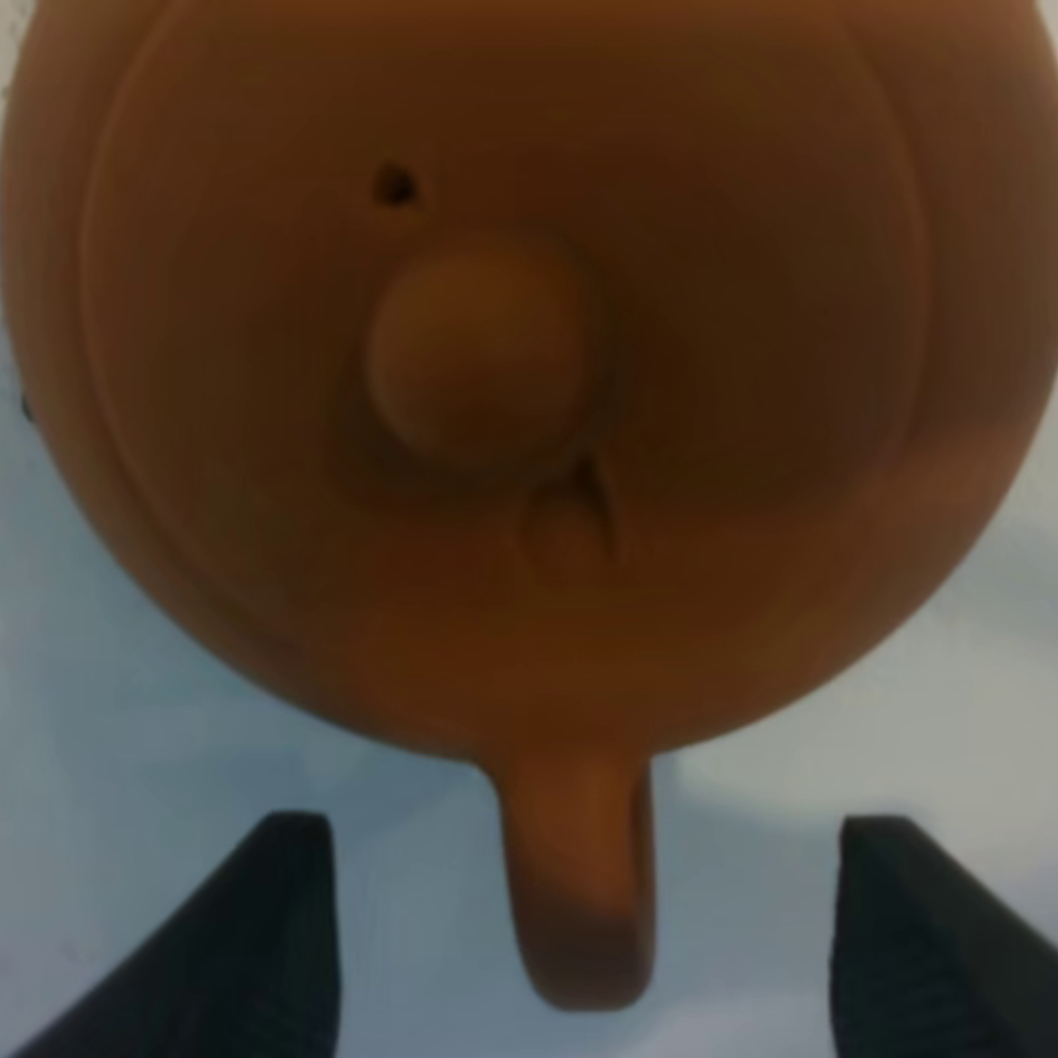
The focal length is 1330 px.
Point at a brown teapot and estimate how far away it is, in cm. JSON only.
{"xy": [505, 333], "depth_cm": 8.6}
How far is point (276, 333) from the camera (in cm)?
9.1
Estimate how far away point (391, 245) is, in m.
0.088
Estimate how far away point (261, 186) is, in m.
0.088
